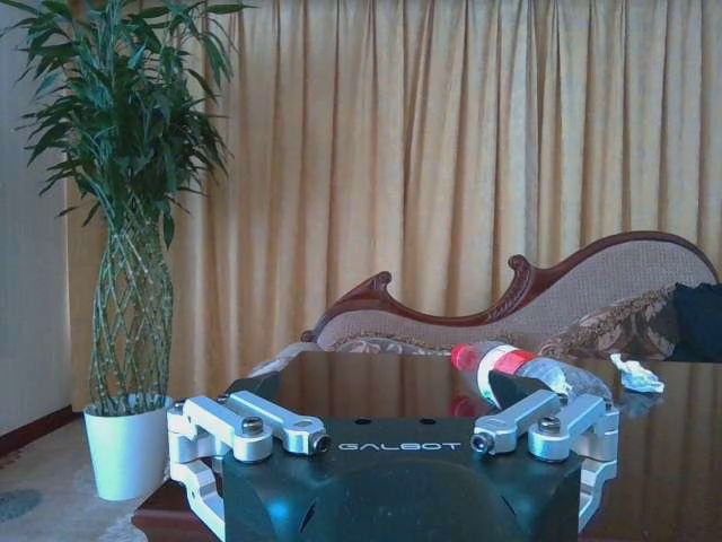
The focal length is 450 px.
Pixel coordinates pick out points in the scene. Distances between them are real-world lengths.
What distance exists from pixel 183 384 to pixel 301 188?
123.5cm

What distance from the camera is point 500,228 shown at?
7.563ft

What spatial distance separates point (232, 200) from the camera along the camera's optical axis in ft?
7.73

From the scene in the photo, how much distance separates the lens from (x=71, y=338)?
241.9 centimetres

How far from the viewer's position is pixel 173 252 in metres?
2.34

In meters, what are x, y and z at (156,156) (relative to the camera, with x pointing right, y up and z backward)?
(-0.805, 0.462, -1.682)

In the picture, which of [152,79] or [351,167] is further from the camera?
[351,167]

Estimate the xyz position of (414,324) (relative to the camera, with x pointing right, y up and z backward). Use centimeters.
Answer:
(19.4, -19.1, -178.4)

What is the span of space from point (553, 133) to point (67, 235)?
267.0 cm

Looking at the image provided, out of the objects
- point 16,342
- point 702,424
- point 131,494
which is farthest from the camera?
point 16,342

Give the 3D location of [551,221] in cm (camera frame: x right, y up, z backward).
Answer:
(96.7, 28.9, -231.8)

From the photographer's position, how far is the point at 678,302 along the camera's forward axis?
136.7cm

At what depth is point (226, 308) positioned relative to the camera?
237.6 cm

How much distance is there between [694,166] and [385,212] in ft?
5.21

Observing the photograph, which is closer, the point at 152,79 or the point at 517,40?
the point at 152,79

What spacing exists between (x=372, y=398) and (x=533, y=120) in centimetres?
219.4

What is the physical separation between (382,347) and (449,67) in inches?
61.86

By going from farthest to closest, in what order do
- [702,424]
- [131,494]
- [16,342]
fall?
[16,342] → [131,494] → [702,424]

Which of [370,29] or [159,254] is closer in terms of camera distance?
[159,254]

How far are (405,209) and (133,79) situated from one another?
4.377 ft

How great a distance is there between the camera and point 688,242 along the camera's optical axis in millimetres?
1766

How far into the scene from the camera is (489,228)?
7.502 ft

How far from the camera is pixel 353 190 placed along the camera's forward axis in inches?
92.45
